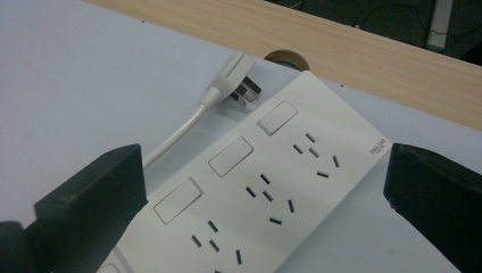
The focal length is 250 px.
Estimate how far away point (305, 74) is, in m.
0.192
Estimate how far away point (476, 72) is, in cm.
25.7
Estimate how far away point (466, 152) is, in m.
0.197
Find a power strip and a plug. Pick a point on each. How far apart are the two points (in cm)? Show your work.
Power strip: pixel (225, 221), depth ≈ 15.0 cm
Plug: pixel (233, 84), depth ≈ 17.9 cm
Gap across the image ≈ 8.9 cm
Depth gap = 17.9 - 15.0 = 2.9 cm
Total distance = √(gap across the image² + depth gap²) = √(8.9² + 2.9²) = 9.4 cm
